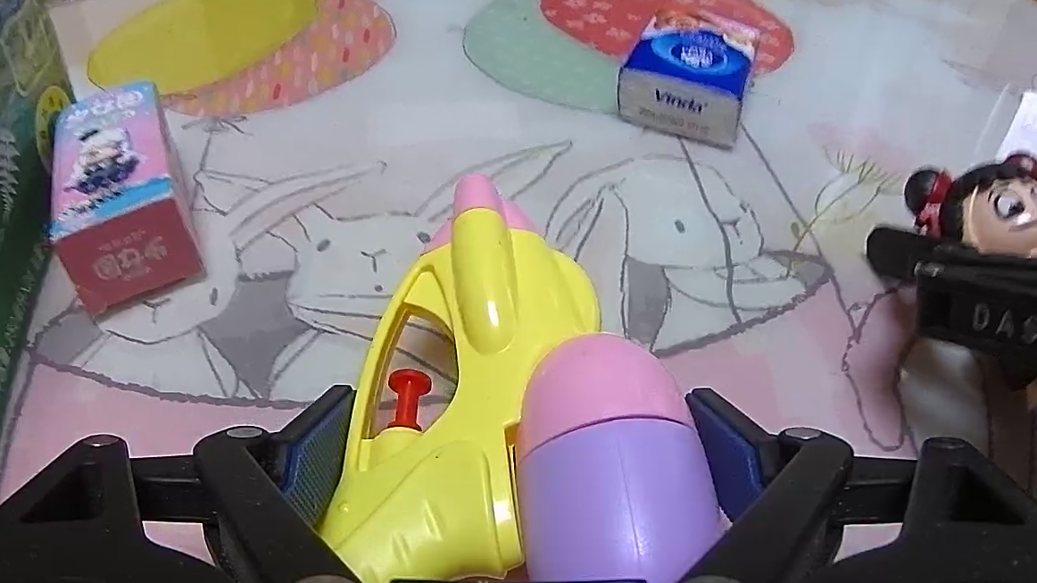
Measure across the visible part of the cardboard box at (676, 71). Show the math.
Physical size ≈ 4.7 cm
Edges: (627, 60), (746, 88)
Size in the image = √((746 - 627)² + (88 - 60)²) = 122 px
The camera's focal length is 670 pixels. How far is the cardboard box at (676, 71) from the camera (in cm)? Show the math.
Distance = focal length · physical size / size in the image = 670 · 4.7 / 122 = 25.8 cm
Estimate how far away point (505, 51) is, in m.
0.286
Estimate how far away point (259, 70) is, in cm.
26.8
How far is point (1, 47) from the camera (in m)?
0.157
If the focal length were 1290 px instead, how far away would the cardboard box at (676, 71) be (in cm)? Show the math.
Distance = focal length · physical size / size in the image = 1290 · 4.7 / 122 = 49.7 cm
